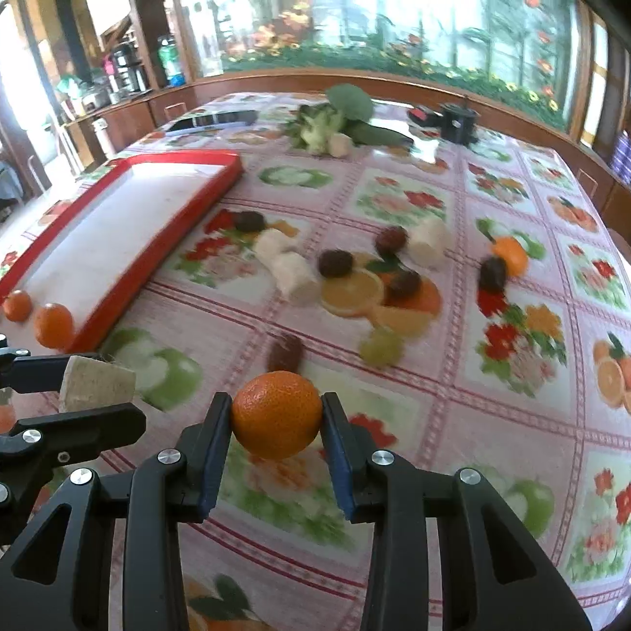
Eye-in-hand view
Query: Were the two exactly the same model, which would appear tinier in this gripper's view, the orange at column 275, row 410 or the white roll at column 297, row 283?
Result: the white roll
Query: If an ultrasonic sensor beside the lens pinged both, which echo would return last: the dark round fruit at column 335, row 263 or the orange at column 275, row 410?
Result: the dark round fruit
